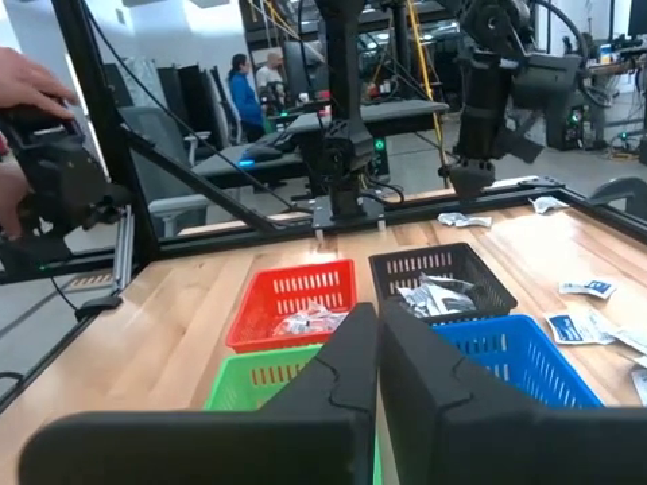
**Question:** From the camera, how far is pixel (440, 209)? Measure in cm. Round it. Answer in JSON.
**Answer:** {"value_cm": 76}

**Question:** I'd like the distance from the camera to pixel (205, 185). Measure in cm. Round it. Answer in JSON.
**Answer:** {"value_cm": 78}

**Question:** Distance from pixel (481, 132) to pixel (440, 209)? Measure in cm. Round it. Answer in JSON.
**Answer:** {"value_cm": 21}

**Question:** Depth to pixel (399, 369), please. Measure in cm. Round it. Answer in JSON.
**Answer:** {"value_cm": 8}

